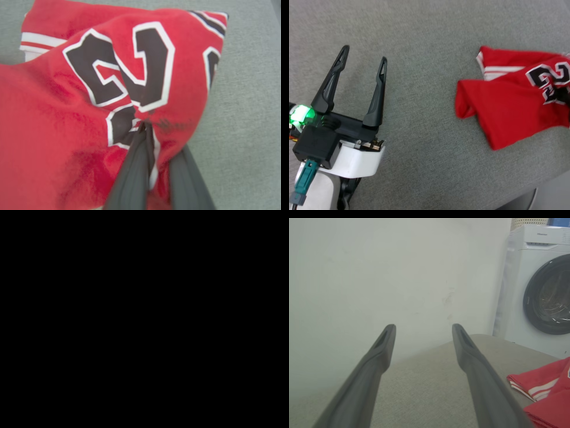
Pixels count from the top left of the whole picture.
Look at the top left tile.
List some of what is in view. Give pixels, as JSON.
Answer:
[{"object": "garment", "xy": [58, 123]}]

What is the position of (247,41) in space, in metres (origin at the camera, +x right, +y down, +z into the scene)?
(0.116, -0.070, 0.139)

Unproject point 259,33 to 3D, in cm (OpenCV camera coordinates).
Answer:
(13.1, -8.0, 14.0)

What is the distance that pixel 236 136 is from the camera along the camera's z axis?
0.417ft

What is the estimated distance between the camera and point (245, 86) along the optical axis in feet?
0.437

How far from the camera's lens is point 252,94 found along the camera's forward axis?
0.429ft

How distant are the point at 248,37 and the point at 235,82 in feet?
0.180

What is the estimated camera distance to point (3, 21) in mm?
148

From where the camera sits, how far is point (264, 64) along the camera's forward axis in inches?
5.30

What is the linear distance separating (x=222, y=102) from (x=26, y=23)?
0.618 ft

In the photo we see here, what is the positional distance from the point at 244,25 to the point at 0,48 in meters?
0.254

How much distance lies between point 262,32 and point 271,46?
0.063ft

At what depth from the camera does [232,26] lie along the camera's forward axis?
14.1 centimetres

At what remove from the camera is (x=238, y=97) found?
13.2 cm

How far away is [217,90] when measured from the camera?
0.442 ft
